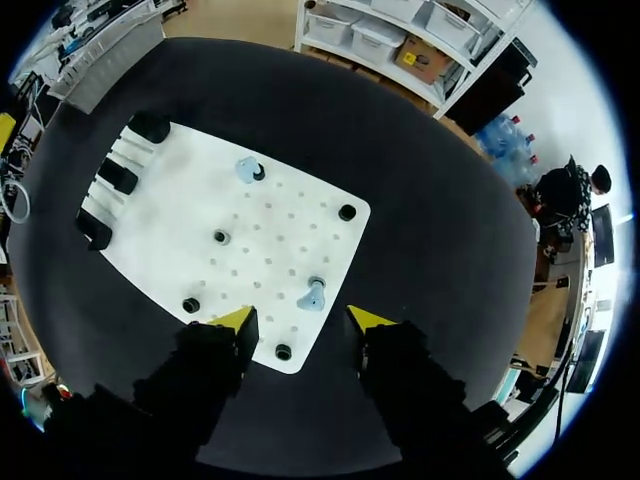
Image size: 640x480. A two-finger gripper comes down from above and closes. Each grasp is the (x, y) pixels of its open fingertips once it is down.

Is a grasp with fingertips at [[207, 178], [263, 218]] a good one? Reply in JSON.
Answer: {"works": false, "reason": "slips"}

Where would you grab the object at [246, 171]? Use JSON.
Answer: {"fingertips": [[231, 179], [273, 177]]}

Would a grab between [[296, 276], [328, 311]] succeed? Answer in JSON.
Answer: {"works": true}

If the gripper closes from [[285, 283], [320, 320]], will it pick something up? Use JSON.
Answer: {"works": true}

